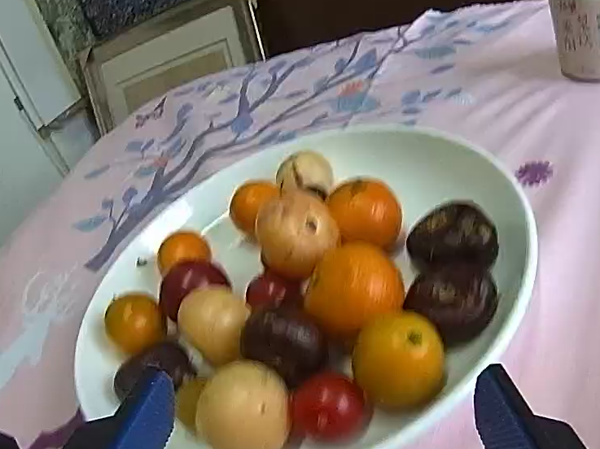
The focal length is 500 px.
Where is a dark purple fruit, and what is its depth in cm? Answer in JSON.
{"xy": [284, 344], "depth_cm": 20.3}
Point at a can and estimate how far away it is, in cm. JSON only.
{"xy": [588, 23], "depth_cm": 32.9}
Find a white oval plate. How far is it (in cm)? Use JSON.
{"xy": [494, 185], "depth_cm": 25.4}
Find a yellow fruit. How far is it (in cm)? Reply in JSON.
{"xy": [242, 409], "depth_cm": 18.2}
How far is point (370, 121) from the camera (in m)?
0.43
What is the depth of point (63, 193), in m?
0.57
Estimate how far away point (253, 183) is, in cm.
31.9
